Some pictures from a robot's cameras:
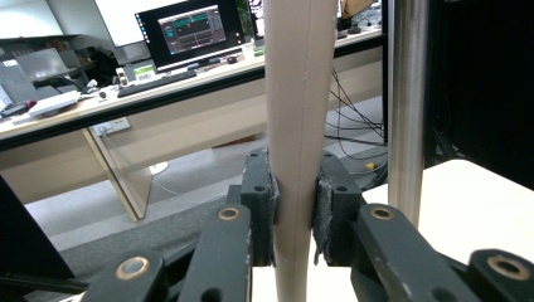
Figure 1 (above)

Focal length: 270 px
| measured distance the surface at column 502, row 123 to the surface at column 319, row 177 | 1.4 metres |
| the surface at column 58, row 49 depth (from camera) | 3.6 metres |
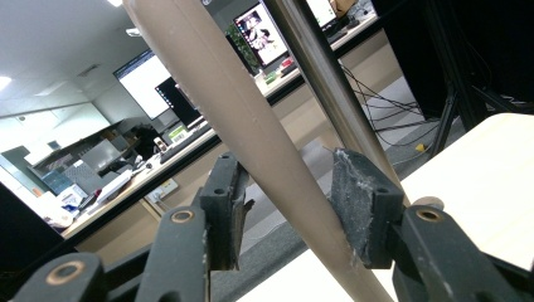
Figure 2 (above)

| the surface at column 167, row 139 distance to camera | 1.9 metres |
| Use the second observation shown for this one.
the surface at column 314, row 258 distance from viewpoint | 0.5 metres |
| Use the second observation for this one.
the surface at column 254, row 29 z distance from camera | 1.7 metres |
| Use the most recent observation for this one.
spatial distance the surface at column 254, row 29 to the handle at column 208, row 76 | 1.8 metres |
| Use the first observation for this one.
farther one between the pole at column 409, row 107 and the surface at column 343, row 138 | the surface at column 343, row 138 |
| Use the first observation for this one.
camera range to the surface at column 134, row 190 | 1.6 metres |
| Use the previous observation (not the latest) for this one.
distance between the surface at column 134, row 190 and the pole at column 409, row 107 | 1.7 metres |
